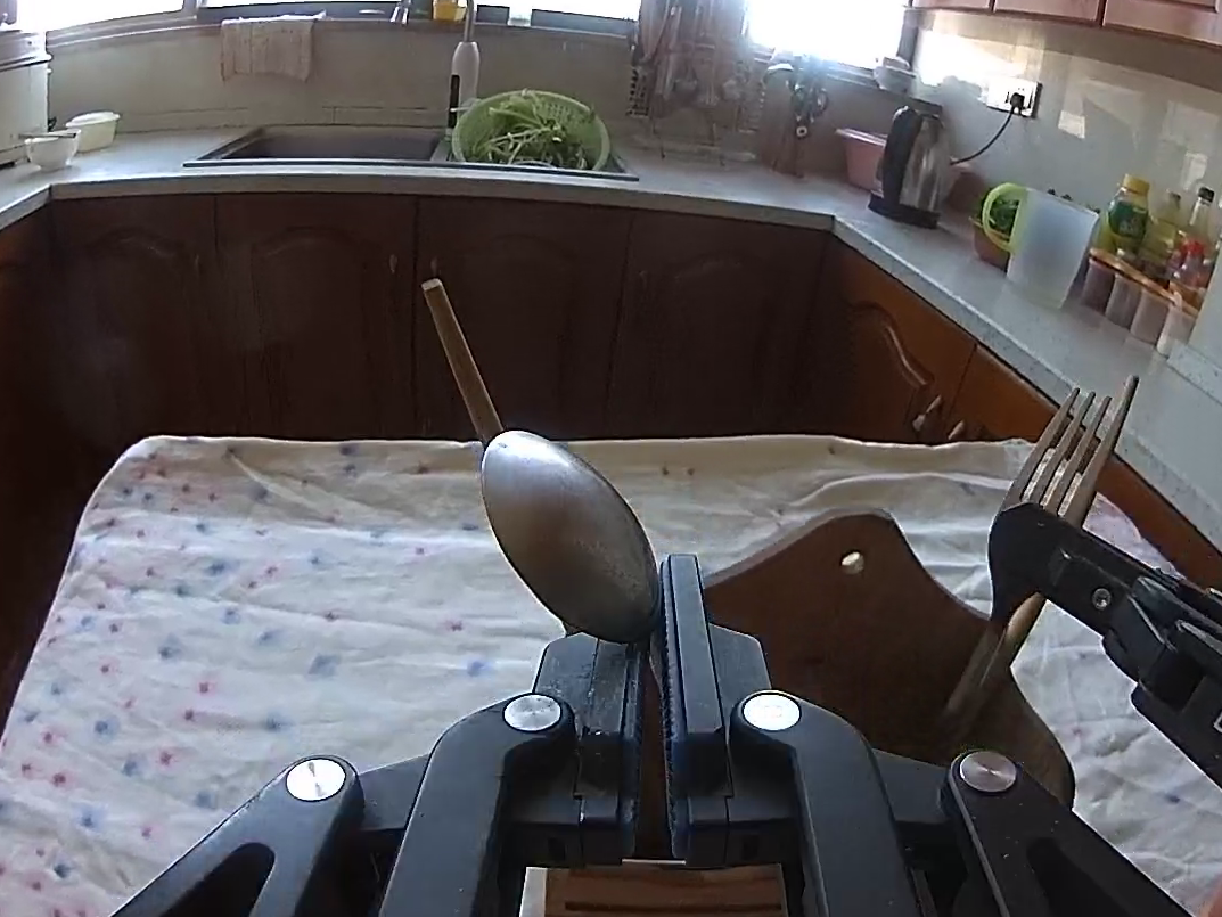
Judging from the image, the metal spoon is about 3.6 centimetres long.
The distance from the camera to the metal spoon is 9.4 centimetres.
The speckled white cloth has a depth from the camera of 32.9 centimetres.
